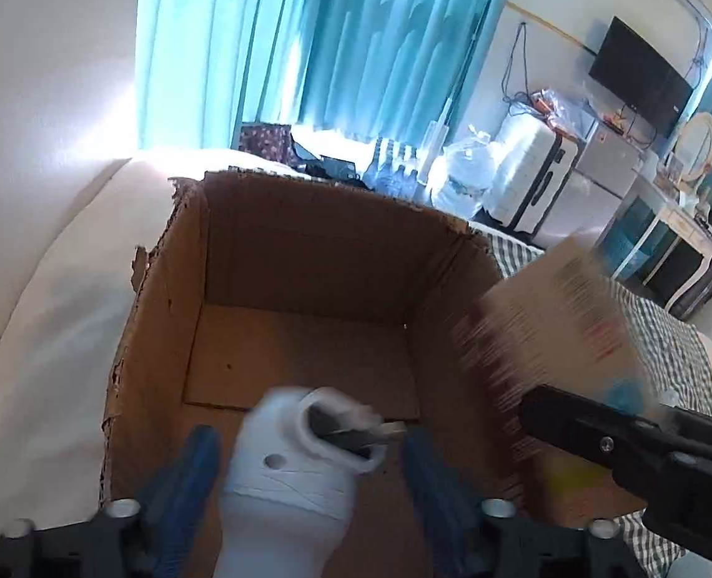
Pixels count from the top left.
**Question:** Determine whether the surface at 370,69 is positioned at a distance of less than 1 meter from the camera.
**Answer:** no

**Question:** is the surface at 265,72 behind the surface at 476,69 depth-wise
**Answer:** no

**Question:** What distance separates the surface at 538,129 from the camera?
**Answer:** 1.49 meters

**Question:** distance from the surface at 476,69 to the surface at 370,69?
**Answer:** 0.54 meters

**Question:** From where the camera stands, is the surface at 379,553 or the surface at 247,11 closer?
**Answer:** the surface at 379,553

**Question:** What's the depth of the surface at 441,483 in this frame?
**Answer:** 0.09 meters

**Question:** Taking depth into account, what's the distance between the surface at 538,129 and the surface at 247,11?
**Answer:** 1.27 meters

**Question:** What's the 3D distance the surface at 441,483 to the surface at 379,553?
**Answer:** 0.20 meters

